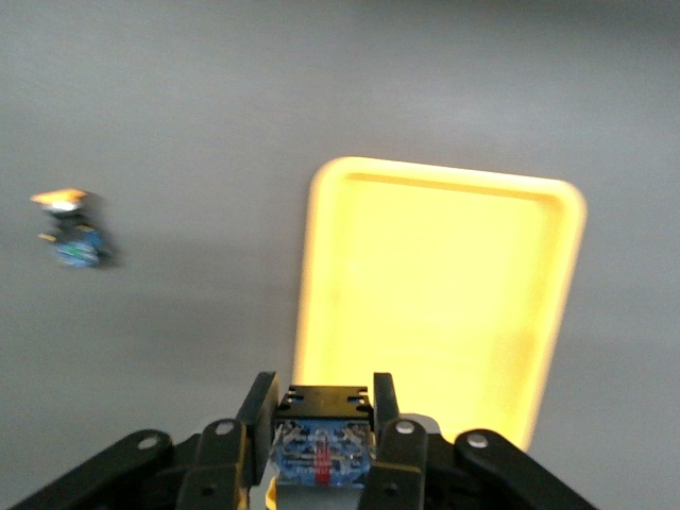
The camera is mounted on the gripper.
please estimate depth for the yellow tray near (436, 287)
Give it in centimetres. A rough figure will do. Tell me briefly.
It's 45 cm away.
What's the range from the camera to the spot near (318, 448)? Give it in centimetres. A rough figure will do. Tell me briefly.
That's 14 cm.
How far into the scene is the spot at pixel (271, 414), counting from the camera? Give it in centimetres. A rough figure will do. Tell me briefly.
The depth is 15 cm.
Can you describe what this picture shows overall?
A black gripper at the bottom edge holds a small part with a black top and a see-through blue body, with a bright yellow tray just beyond it. Another small part, with orange, black and blue sections, lies on the plain grey surface to the left. The picture is somewhat blurry.
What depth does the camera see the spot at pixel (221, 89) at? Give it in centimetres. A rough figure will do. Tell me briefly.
Somewhere near 40 cm.
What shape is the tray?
The tray is a rectangle with rounded corners.
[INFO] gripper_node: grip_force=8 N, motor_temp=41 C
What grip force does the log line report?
The log line reports a grip force of 8 N.
